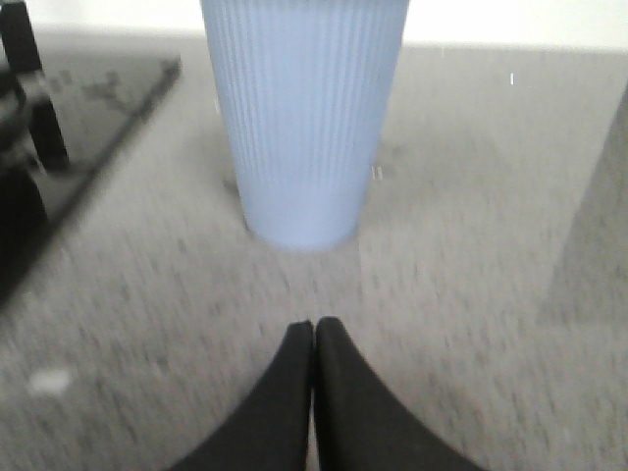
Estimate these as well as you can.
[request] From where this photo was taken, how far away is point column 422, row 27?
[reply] approx. 51.2 centimeters
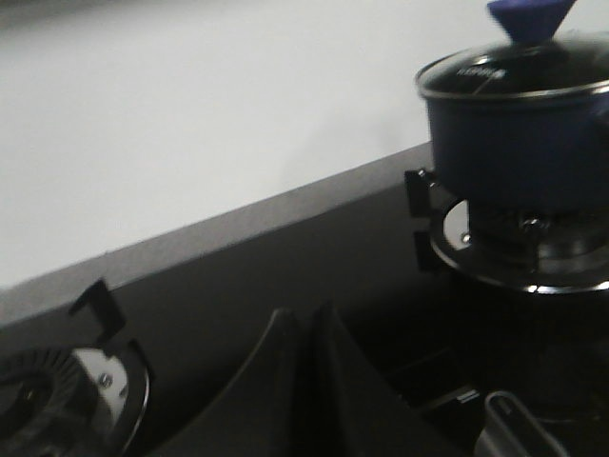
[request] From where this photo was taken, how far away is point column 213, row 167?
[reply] approx. 56.5 centimeters
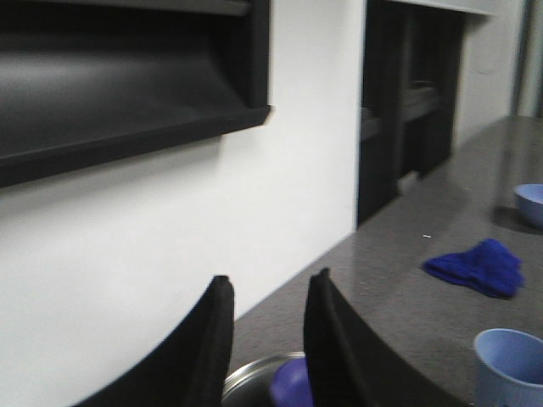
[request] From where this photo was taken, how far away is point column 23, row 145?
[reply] approx. 29.1 centimeters
